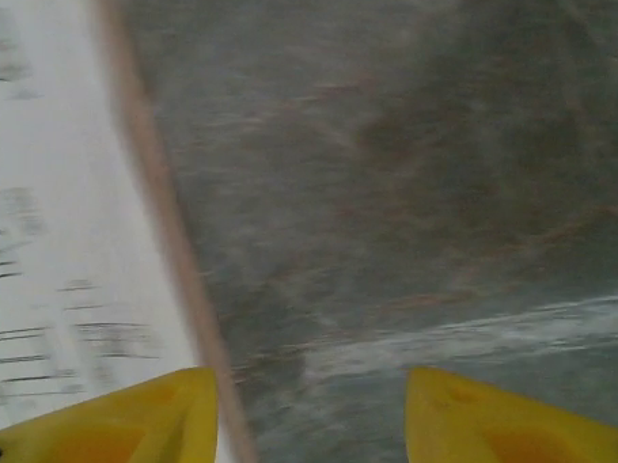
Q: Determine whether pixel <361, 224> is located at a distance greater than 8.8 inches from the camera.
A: no
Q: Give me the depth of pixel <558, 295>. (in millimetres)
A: about 115 millimetres
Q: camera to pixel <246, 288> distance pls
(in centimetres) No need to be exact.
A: about 14 centimetres
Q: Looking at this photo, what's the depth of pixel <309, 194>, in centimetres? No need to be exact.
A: about 13 centimetres
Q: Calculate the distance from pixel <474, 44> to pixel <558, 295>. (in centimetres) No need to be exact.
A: about 6 centimetres
